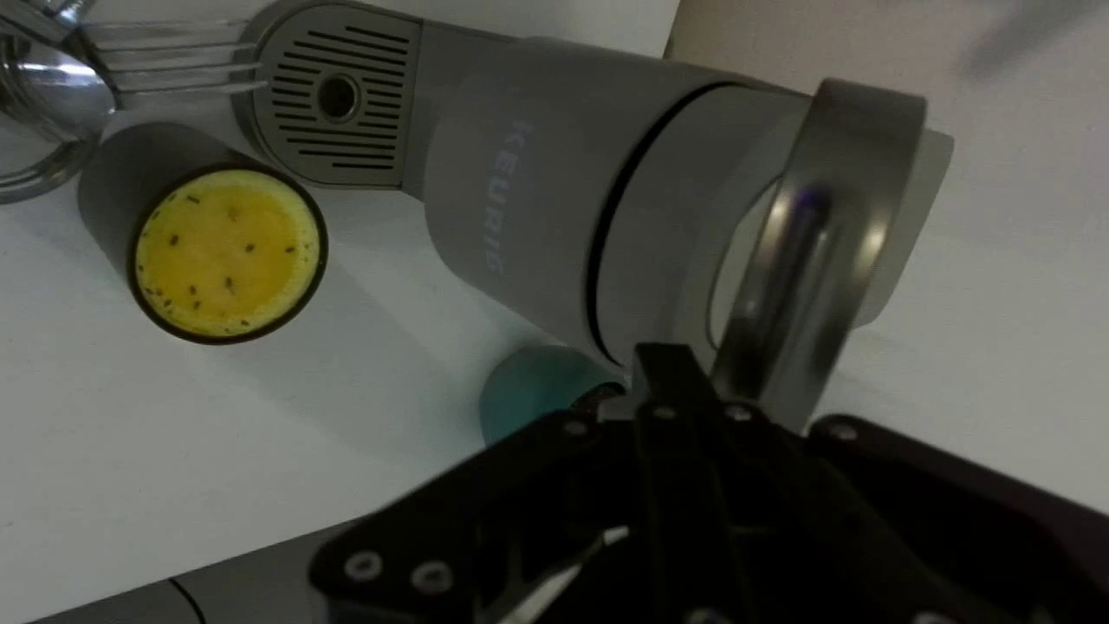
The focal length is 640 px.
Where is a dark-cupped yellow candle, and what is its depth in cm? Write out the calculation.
Position in the image: (229, 237)
Edge pixels: (201, 177), (253, 332)
Size in pixels = √((253 - 201)² + (332 - 177)²) = 163 px
Real size ≈ 8.2 cm
Distance = focal length × real size / size in pixels = 640 × 8.2 / 163 = 32.2 cm
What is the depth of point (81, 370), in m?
0.368
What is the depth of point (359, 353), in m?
0.501
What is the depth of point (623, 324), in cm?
20.3
